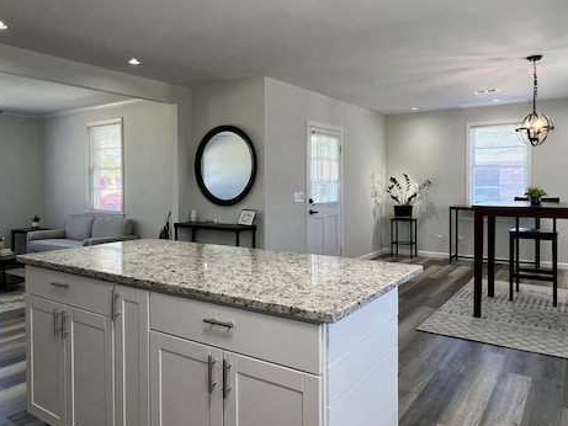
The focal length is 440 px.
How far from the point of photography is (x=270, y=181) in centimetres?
503

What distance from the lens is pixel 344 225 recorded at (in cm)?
662

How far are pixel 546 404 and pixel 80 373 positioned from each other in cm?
256

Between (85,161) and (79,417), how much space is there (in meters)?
5.84

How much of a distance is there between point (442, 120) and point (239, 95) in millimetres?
3932

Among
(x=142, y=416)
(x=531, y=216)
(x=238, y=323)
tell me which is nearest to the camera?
(x=238, y=323)

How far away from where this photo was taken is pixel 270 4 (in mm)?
2823

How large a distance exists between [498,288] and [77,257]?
4.83 meters

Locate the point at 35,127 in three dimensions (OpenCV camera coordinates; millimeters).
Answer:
(-4458, -1540, 7745)

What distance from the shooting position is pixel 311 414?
4.53 ft

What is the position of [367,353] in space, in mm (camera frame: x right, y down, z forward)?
(301, 504, 1620)

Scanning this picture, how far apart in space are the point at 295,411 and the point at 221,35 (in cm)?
293

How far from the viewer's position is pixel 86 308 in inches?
80.1

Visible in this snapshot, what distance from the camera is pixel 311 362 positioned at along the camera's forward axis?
1.37 meters

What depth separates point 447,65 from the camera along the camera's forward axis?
4407 millimetres

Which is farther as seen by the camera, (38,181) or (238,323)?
(38,181)

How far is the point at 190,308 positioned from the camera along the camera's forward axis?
65.4 inches

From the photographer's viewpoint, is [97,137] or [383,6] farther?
[97,137]

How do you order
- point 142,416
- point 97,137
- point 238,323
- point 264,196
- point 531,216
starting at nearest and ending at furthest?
point 238,323 < point 142,416 < point 531,216 < point 264,196 < point 97,137

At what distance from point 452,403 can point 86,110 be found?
670 centimetres

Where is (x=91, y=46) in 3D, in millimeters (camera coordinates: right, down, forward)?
(-1658, -1441, 3688)

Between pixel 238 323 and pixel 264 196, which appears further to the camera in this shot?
pixel 264 196

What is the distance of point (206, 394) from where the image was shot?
1.63 meters
